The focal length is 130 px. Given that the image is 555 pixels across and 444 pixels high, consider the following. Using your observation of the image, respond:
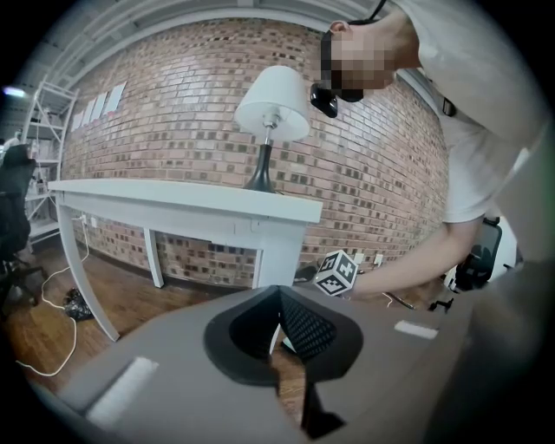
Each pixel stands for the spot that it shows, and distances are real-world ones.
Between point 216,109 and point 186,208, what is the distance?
812 mm

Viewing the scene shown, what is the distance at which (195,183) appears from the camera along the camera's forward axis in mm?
666

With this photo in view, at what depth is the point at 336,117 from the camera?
0.676 meters

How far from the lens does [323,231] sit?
2.733 ft

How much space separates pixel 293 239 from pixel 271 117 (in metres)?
0.339

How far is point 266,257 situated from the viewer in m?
0.165

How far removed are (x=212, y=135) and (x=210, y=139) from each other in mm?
23

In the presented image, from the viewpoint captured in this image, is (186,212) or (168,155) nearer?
(186,212)

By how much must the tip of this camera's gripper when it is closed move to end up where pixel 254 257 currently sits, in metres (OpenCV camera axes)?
(-0.148, 0.184, 0.700)

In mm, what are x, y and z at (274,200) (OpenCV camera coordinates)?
(-2, -20, 126)

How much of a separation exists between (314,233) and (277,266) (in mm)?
701

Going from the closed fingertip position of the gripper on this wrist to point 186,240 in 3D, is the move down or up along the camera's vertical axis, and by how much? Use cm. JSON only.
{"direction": "down", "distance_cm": 7.2}

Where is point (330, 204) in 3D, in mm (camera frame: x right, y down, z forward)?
(348, -108, 799)

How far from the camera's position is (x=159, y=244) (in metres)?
0.706

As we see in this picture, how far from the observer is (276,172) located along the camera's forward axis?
28.12 inches

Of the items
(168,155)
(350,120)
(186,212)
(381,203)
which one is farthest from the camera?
(381,203)

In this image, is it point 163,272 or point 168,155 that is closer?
point 168,155

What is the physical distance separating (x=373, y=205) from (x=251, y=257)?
950 millimetres

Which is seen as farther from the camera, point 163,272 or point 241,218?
point 163,272

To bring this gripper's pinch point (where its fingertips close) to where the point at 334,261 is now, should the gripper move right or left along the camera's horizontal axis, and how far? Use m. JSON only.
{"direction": "right", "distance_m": 0.115}

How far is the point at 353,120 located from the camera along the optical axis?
2.266 ft

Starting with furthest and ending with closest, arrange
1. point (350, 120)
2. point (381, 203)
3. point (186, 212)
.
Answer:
1. point (381, 203)
2. point (350, 120)
3. point (186, 212)

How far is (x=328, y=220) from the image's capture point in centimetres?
82.0

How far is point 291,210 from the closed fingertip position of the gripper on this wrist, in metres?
0.067

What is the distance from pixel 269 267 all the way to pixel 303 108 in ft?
1.164

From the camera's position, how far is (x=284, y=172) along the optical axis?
719mm

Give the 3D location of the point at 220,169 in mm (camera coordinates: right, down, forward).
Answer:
(-312, -289, 672)
